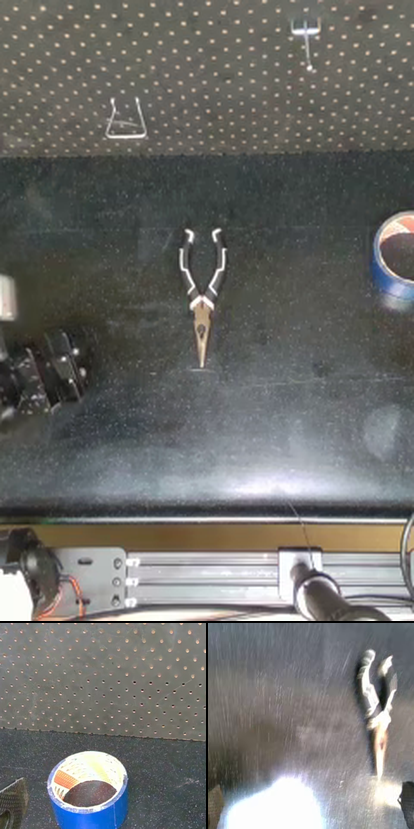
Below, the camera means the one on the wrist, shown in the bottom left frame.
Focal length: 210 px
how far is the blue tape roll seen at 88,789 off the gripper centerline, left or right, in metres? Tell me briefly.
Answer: That's 0.051 meters left.
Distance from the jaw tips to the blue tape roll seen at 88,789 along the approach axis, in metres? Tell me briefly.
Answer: It's 0.129 meters.
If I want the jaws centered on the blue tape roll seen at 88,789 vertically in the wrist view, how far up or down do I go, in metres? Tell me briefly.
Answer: Approximately 0.151 meters down.
